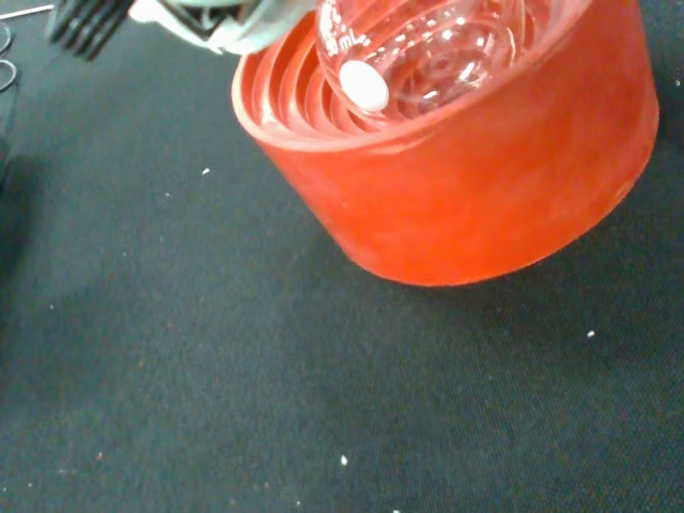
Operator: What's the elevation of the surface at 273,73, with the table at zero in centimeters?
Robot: 4.4 cm
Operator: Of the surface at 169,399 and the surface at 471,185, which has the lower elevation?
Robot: the surface at 169,399
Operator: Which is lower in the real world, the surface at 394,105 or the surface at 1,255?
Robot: the surface at 1,255
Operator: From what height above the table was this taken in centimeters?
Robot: 12.4 cm
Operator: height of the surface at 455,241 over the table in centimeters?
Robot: 1.7 cm
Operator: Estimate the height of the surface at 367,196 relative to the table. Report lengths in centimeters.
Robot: 3.5 cm
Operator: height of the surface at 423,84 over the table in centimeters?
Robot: 3.5 cm
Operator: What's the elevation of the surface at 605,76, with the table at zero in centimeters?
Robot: 3.3 cm
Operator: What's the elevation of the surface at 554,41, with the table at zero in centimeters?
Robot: 4.9 cm
